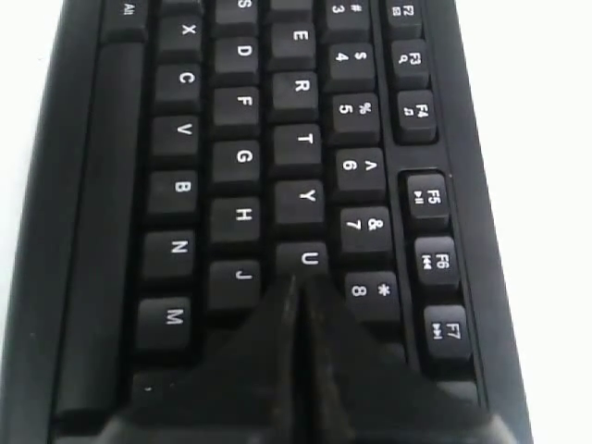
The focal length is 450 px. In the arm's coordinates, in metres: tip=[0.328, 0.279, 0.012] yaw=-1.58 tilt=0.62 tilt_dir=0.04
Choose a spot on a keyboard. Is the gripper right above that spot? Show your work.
Keyboard: pixel (231, 145)
Spot straight below the gripper: (301, 331)
Offset right in the image ≈ -0.023 m
Offset up in the image ≈ 0.056 m
Image right, in the arm's axes = (cos(yaw), sin(yaw)) = (cos(-1.58), sin(-1.58)) = (-0.009, -1.000)
Image up, in the arm's axes = (-sin(yaw), cos(yaw)) = (1.000, -0.009)
Move = offset right * image right + offset up * image up = -0.023 * (-0.009, -1.000) + 0.056 * (1.000, -0.009) = (0.056, 0.022) m
Target = tip + move = (0.328, 0.279) + (0.056, 0.022) = (0.384, 0.301) m
Length of the move = sqrt(0.056^2 + 0.022^2) = 0.060 m
Lined up (within 0.02 m)? 0.060 >= 0.02, so no
